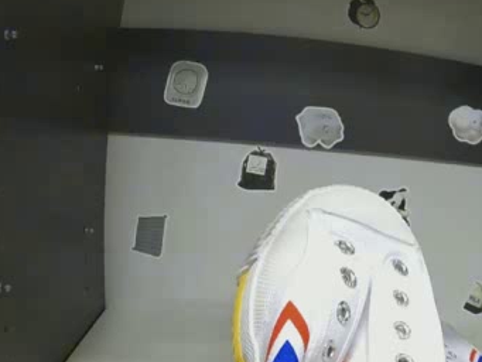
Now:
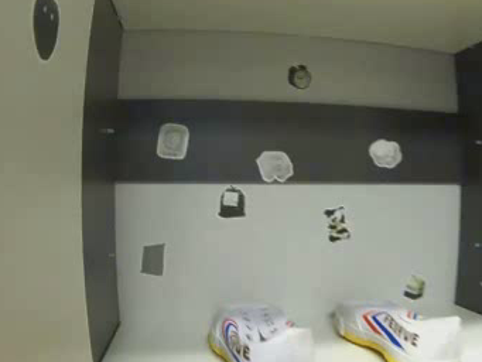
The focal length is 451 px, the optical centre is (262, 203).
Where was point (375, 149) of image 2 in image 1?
[456, 117]
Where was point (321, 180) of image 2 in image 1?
[378, 151]
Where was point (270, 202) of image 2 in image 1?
[308, 174]
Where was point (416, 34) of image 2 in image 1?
out of view
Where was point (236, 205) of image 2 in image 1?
[263, 174]
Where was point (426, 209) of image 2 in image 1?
out of view
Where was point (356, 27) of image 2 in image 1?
out of view
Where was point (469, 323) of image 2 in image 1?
out of view
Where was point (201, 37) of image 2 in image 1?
out of view
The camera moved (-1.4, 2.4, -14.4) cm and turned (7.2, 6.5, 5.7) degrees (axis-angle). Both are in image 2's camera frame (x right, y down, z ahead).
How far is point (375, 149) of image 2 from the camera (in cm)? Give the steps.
Match in image 1: (456, 117)
Lens distortion: too large to triangulate
Depth ≈ 58.3 cm
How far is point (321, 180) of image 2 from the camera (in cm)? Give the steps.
Match in image 1: (378, 151)
Lens distortion: too large to triangulate
Depth ≈ 57.5 cm
